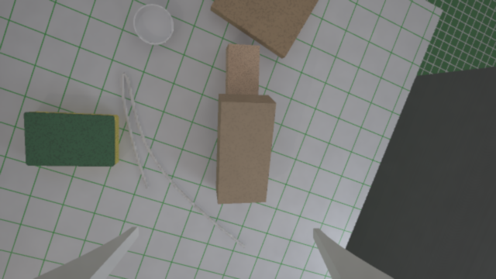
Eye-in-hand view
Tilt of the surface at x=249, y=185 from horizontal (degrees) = 14
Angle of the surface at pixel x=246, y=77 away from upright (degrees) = 90
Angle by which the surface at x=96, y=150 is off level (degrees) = 0
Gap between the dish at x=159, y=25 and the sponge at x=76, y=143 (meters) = 0.112
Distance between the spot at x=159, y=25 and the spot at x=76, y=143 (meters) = 0.201
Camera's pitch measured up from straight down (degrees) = 13
